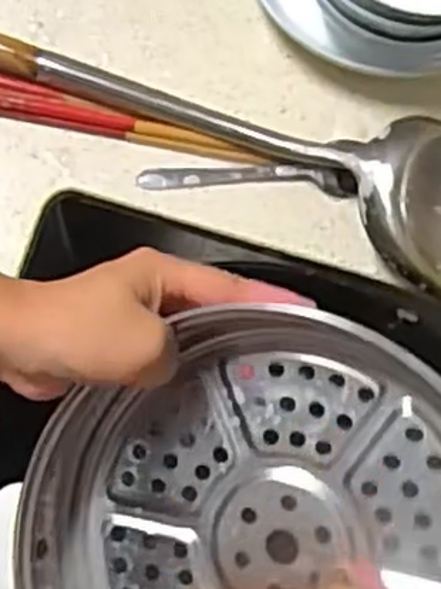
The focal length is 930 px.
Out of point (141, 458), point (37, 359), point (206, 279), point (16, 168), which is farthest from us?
point (16, 168)

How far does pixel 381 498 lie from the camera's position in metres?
0.449

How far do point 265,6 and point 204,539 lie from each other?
338mm

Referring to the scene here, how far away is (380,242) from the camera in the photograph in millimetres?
557

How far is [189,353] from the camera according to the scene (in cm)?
47.3

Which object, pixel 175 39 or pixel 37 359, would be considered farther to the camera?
pixel 175 39

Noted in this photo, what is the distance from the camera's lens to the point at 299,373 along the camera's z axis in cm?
46.2

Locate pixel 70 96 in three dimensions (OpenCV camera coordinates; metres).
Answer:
(-0.094, -0.124, 0.570)

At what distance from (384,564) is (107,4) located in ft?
1.237

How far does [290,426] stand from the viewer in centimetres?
46.1

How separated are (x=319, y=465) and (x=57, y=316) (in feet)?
0.483

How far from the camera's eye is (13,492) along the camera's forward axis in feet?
1.526

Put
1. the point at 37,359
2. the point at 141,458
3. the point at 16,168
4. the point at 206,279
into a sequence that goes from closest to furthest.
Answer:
1. the point at 37,359
2. the point at 206,279
3. the point at 141,458
4. the point at 16,168

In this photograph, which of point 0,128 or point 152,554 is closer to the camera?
point 152,554

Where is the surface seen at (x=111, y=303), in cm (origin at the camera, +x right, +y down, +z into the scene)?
(-4.7, 0.4, 40.5)

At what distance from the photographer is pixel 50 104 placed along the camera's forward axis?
57.1cm

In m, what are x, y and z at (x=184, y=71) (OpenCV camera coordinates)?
(-0.023, -0.143, 0.588)

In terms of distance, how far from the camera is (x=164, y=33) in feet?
1.976

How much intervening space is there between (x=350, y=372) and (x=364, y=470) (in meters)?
0.044

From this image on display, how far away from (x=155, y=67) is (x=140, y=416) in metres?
0.235

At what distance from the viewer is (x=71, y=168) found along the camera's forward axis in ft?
1.878

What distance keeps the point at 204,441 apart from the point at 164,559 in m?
0.060
